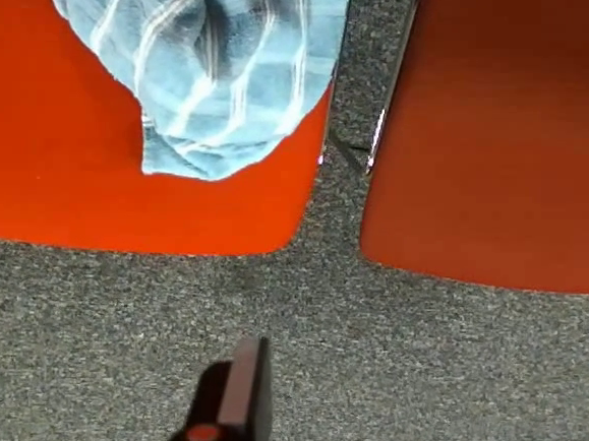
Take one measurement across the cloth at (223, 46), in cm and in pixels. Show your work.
Physical span: about 22.7 cm
Opposite edges: (85, 46), (340, 46)
Apparent span = 340 - 85 = 255 px
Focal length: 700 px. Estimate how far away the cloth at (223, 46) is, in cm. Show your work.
Distance = focal length * physical span / apparent span = 700 * 22.7 / 255 = 62.3 cm
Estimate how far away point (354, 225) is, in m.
1.305
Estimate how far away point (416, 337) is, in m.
1.481
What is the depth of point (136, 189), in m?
0.724
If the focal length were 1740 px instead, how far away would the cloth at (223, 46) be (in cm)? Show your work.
Distance = focal length * physical span / apparent span = 1740 * 22.7 / 255 = 154.9 cm
